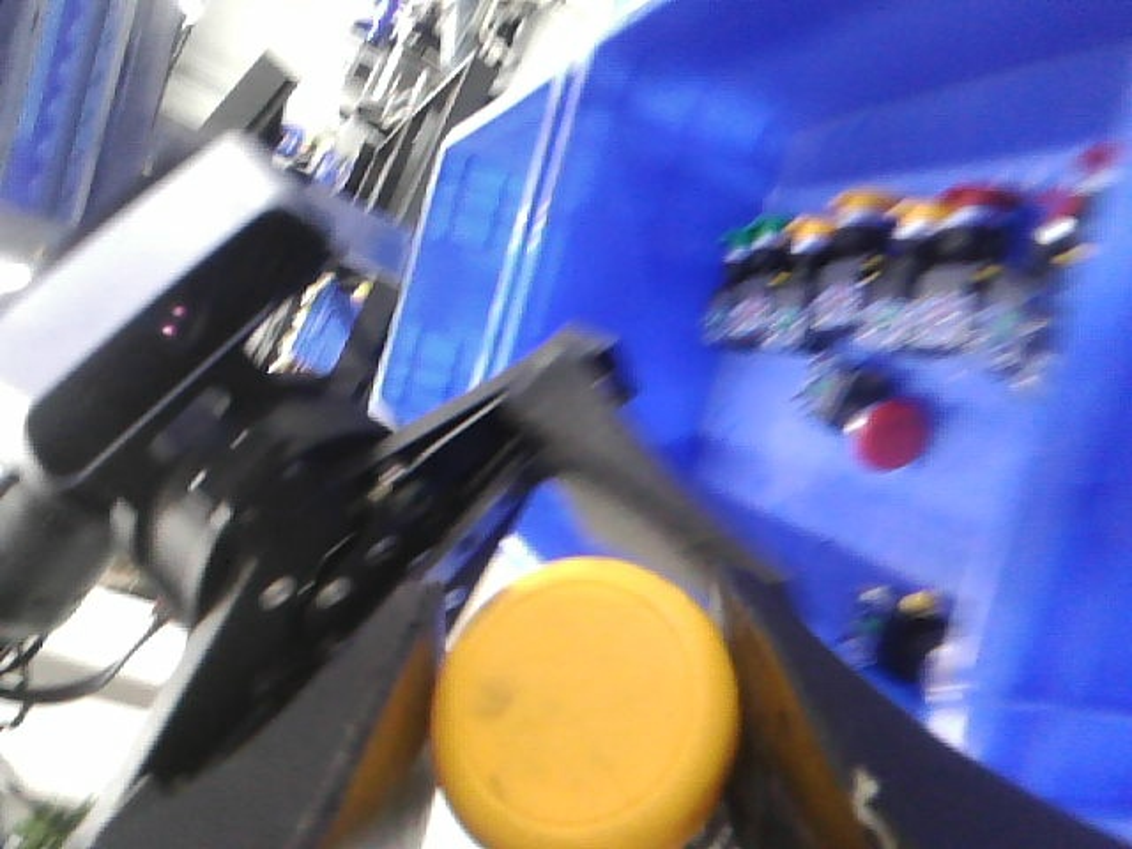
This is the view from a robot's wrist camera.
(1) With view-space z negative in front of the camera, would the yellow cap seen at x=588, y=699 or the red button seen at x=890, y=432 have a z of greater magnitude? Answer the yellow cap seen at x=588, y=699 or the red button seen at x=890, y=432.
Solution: the red button
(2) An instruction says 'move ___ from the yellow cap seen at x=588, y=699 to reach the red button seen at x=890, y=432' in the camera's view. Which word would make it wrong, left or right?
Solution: left
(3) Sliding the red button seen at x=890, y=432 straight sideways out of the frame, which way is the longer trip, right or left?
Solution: left
